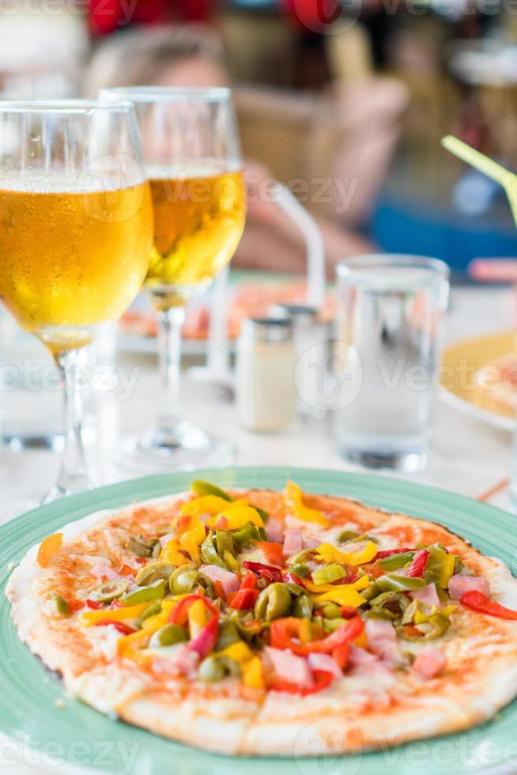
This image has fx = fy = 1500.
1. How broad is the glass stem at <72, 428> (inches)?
0.3
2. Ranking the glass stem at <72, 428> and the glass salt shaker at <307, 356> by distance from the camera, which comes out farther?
glass salt shaker
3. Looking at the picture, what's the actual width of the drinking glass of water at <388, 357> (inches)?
2.0
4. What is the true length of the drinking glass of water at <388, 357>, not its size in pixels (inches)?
4.3
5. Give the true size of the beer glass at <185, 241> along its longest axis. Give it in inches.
7.6
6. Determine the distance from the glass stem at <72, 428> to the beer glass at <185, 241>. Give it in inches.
4.7
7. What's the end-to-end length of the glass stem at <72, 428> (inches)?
2.6
